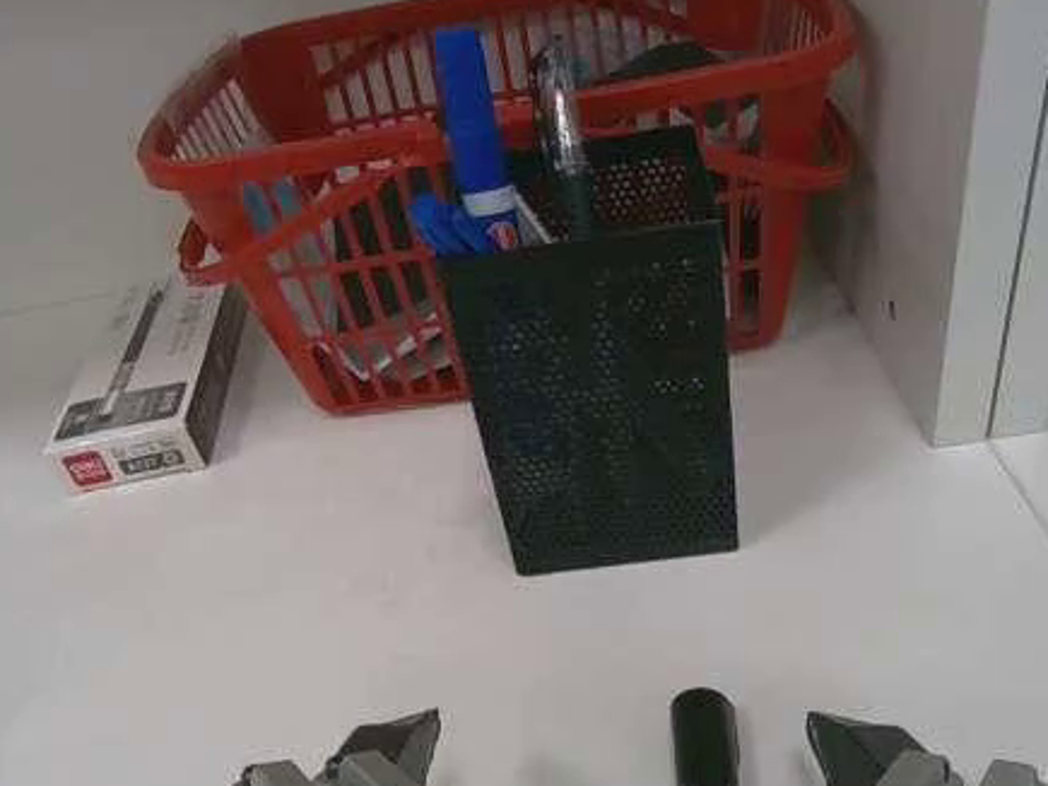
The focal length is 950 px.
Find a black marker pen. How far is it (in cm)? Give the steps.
Location: (704, 753)
Opposite edges: (673, 756), (738, 751)
Size in pixels = √((738 − 673)² + (756 − 751)²) = 65 px
True size ≈ 1.6 cm
Depth = focal length × true size / size in pixels = 950 × 1.6 / 65 = 23.4 cm
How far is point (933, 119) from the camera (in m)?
0.276
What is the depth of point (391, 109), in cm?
44.7
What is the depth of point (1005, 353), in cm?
29.6
